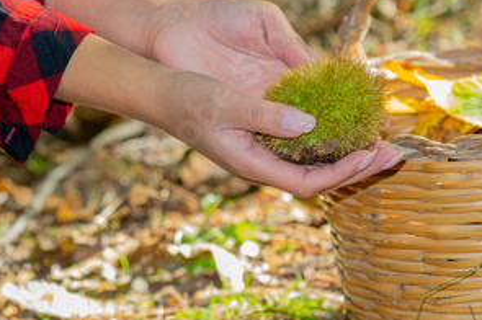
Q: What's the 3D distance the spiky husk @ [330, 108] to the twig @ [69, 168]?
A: 0.538 metres.
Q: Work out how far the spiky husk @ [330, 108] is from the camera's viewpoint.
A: 0.734 metres.
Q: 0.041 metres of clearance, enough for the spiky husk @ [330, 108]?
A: No.
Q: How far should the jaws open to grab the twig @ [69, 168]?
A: 0.014 metres.
